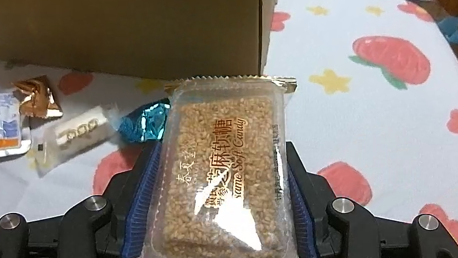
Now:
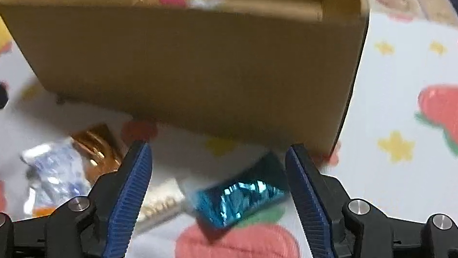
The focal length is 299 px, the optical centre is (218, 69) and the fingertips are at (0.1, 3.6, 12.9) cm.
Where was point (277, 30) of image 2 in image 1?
out of view
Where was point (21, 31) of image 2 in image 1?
out of view
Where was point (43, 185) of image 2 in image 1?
out of view
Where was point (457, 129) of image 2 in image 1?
[398, 69]
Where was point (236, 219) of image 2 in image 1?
[158, 138]
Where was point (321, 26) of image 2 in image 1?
out of view
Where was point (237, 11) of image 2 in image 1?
out of view
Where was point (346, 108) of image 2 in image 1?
[260, 20]
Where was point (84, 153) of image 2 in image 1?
[22, 96]
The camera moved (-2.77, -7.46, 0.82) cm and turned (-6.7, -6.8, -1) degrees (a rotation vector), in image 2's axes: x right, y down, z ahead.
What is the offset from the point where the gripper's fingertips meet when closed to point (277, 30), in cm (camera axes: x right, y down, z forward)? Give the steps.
Match in image 1: out of view, so can't triangulate
Estimated depth ≈ 13.8 cm
Right of the camera = (x - centre x) · depth / focal length = (277 - 218) · 13.8 / 299 = 2.7 cm
Down from the camera = (y - centre y) · depth / focal length = (30 - 69) · 13.8 / 299 = -1.8 cm
Offset = (right, down, depth) - fingertips = (2.7, -1.8, 13.8) - (0.1, 3.6, 12.9) = (2.6, -5.4, 0.9) cm
Is that point where the fingertips would close? no
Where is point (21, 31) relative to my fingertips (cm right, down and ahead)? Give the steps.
Match in image 1: out of view, so can't triangulate
Estimated depth ≈ 22.5 cm
Right of the camera ≈ -17.7 cm
Down from the camera ≈ -3.5 cm
Offset = (right, down, depth) - fingertips = (-17.7, -3.5, 22.5) - (0.1, 3.6, 12.9) = (-17.8, -7.1, 9.6) cm
Is that point where the fingertips would close? no
